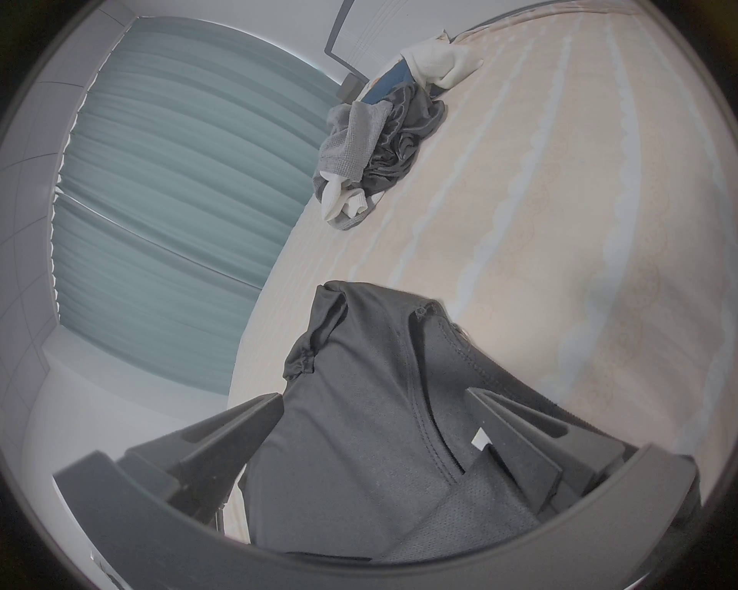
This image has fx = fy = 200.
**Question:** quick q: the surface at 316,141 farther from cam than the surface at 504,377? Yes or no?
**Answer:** yes

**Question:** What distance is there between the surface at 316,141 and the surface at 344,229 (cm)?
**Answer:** 138.1 cm

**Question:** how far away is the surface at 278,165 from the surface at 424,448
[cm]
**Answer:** 165.1 cm

